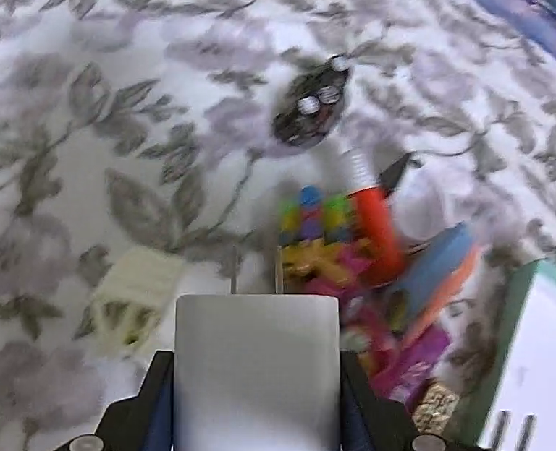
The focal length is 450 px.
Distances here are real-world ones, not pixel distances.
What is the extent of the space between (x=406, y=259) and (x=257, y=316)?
151 mm

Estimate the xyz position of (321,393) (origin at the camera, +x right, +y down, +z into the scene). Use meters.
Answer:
(0.011, 0.040, 0.100)

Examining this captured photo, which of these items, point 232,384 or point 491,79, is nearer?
point 232,384

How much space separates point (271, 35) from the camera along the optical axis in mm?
297

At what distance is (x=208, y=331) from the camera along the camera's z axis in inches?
4.05

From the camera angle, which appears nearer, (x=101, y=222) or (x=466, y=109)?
(x=101, y=222)

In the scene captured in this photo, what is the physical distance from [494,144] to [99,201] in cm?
28.3

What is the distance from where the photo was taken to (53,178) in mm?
235

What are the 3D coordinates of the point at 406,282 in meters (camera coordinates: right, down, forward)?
(0.064, 0.028, 0.215)

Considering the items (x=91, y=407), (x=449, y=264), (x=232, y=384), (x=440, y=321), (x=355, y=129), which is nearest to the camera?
(x=232, y=384)

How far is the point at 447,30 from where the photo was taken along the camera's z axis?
0.355m

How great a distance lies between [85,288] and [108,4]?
0.735 ft

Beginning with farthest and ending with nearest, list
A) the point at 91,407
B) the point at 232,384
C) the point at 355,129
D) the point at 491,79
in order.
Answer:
the point at 491,79
the point at 355,129
the point at 91,407
the point at 232,384

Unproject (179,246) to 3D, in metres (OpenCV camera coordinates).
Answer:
(-0.053, 0.011, 0.235)

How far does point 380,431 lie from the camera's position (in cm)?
8.3

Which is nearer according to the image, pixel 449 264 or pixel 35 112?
pixel 449 264

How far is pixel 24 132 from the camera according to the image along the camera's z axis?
0.794 feet

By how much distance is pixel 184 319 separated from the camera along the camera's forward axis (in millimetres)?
104

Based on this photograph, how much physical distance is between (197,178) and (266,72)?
0.318ft

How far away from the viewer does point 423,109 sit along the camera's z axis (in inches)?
12.06

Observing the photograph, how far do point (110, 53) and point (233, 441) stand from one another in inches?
10.68

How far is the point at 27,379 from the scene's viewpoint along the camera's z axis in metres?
0.190

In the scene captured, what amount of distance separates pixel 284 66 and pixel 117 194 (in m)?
0.146
